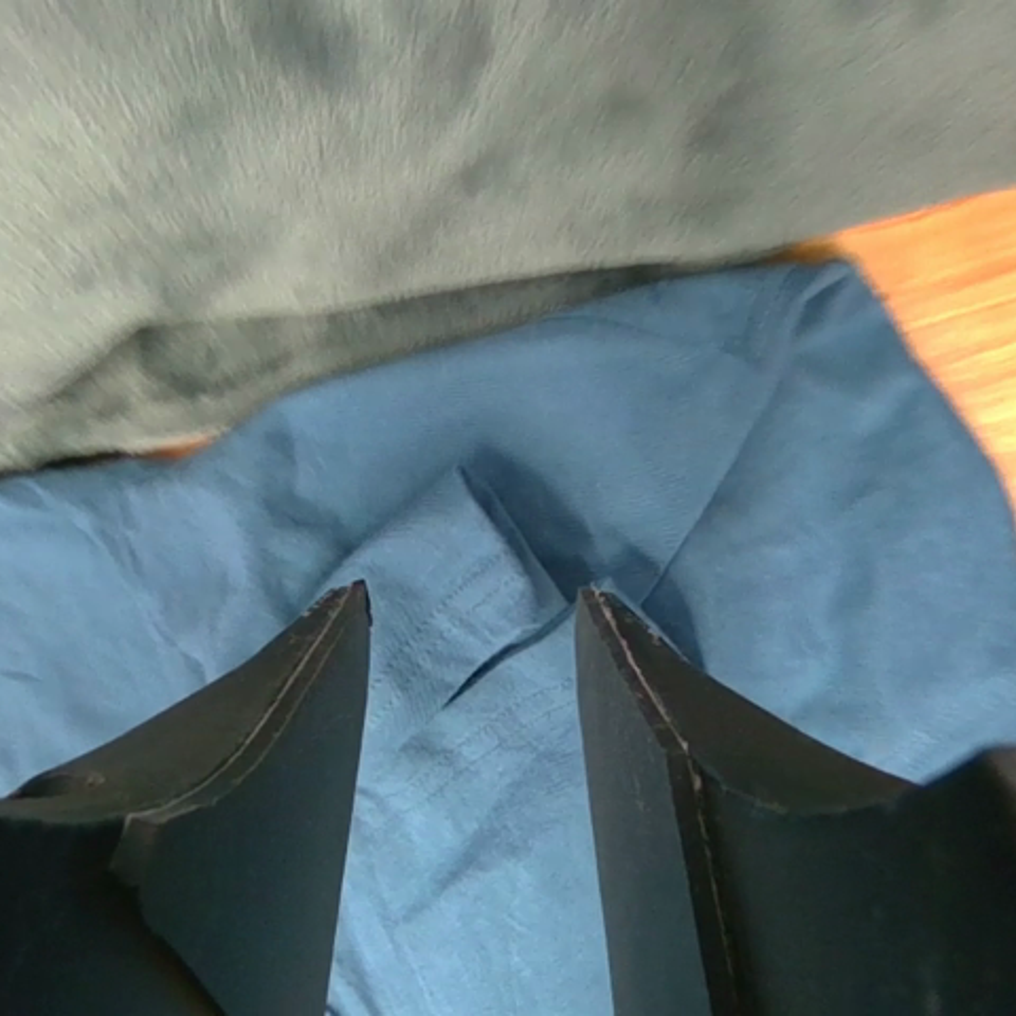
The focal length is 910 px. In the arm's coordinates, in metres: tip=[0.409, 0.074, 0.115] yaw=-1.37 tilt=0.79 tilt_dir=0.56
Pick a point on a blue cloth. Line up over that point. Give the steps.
Blue cloth: at (693, 445)
Spot straight below the gripper: (592, 520)
Offset right in the picture ~ 0.026 m
Offset up in the picture ~ 0.021 m
Picture right, in the arm's axes = (cos(yaw), sin(yaw)) = (cos(-1.37), sin(-1.37)) = (0.199, -0.980)
Picture up, in the arm's axes = (-sin(yaw), cos(yaw)) = (0.980, 0.199)
Move = offset right * picture right + offset up * picture up = 0.026 * (0.199, -0.980) + 0.021 * (0.980, 0.199) = (0.026, -0.021) m
Target = tip + move = (0.409, 0.074) + (0.026, -0.021) = (0.435, 0.053) m
Length of the move = sqrt(0.026**2 + (-0.021)**2) = 0.033 m
Lined up before moving (within 0.02 m)? 0.033 >= 0.02, so no
